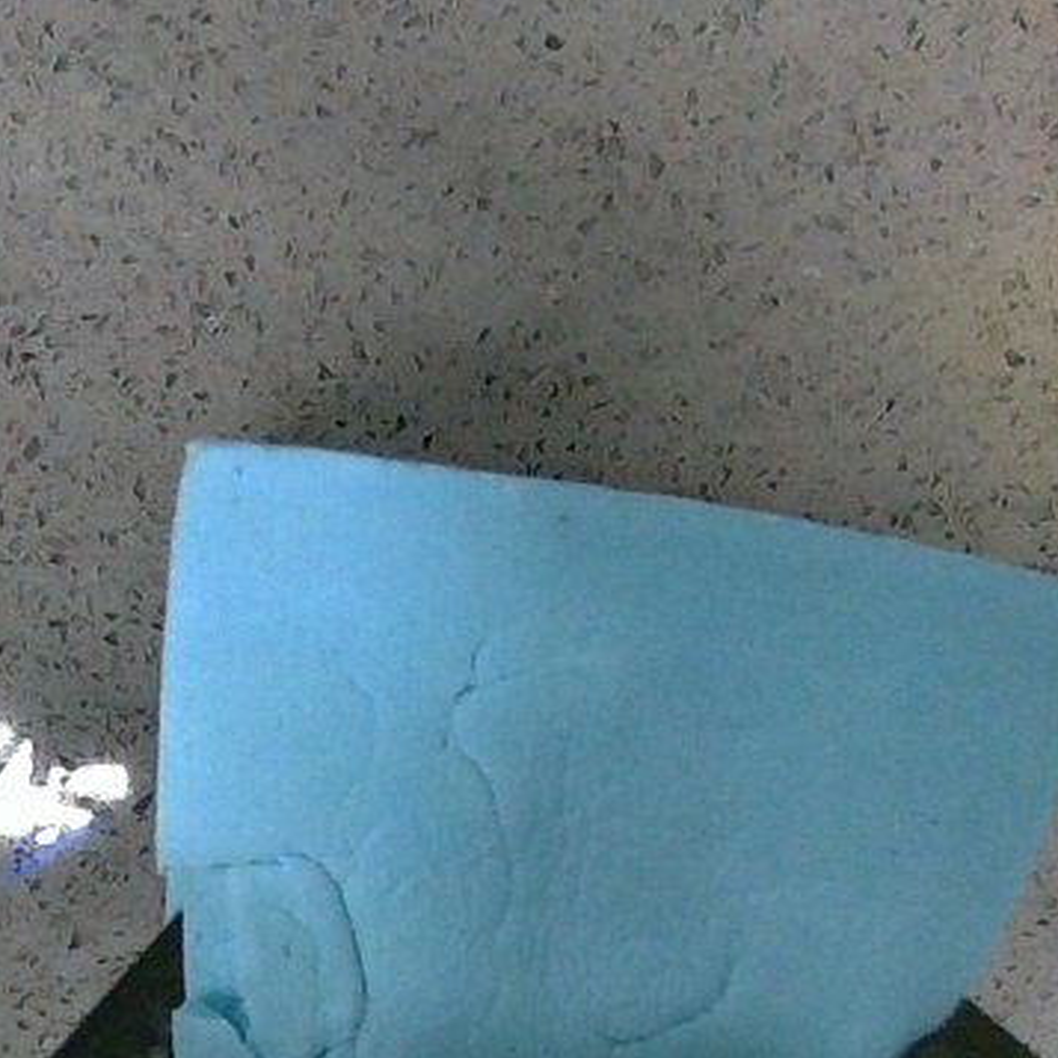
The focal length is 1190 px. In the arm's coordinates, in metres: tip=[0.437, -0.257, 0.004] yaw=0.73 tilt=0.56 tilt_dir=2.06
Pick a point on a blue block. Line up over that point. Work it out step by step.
Blue block: pixel (597, 819)
Going straight down, the gripper lands at: (514, 916)
Offset right in the image ≈ -0.003 m
Offset up in the image ≈ 0.011 m
Image right, in the arm's axes = (cos(yaw), sin(yaw)) = (cos(0.73), sin(0.73)) = (0.745, 0.667)
Image up, in the arm's axes = (-sin(yaw), cos(yaw)) = (-0.667, 0.745)
Move = offset right × image right + offset up × image up = -0.003 × (0.745, 0.667) + 0.011 × (-0.667, 0.745) = (-0.010, 0.006) m
Goal = tip + move = (0.437, -0.257) + (-0.010, 0.006) = (0.427, -0.251) m
Distance to move = √((-0.010)² + 0.006²) = 0.012 m
Already lined up (within 0.02 m)? 0.012 < 0.02, so yes
